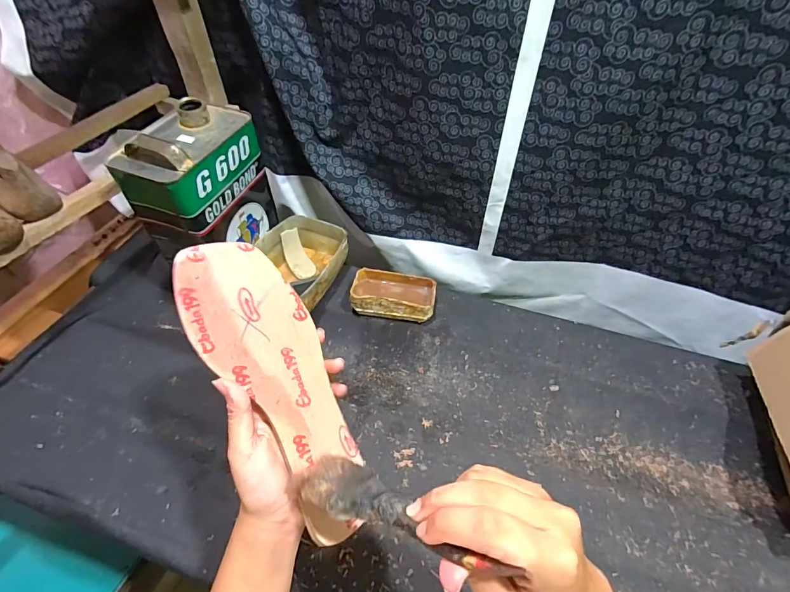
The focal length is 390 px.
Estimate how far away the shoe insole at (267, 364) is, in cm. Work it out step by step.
Endpoints: (183, 250), (356, 531)
Physical size ≈ 24.9 cm
Size in pixels = √((356 − 183)² + (531 − 250)²) = 330 px
Distance = focal length × physical size / size in pixels = 390 × 24.9 / 330 = 29.4 cm
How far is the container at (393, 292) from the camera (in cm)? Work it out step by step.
Endpoints: (350, 289), (435, 301)
Physical size ≈ 13.5 cm
Size in pixels = √((435 − 350)² + (301 − 289)²) = 86 px
Distance = focal length × physical size / size in pixels = 390 × 13.5 / 86 = 61.2 cm
